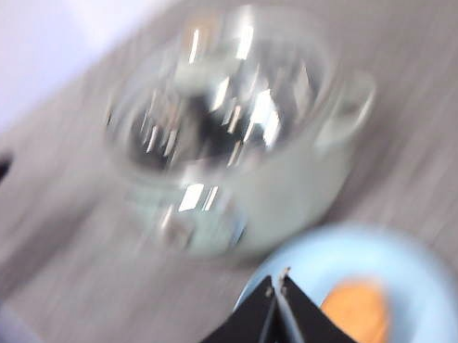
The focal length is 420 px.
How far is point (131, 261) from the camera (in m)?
0.490
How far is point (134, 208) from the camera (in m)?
0.418
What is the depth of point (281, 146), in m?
0.362
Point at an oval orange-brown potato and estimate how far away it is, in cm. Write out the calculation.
Position in the image: (355, 304)
Edges: (336, 285), (387, 336)
Size in the image = √((387 − 336)² + (336 − 285)²) = 72 px
True size ≈ 5.5 cm
Distance from the camera = focal length × true size / size in the image = 420 × 5.5 / 72 = 32.1 cm
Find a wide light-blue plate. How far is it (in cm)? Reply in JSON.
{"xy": [431, 329], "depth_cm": 35.5}
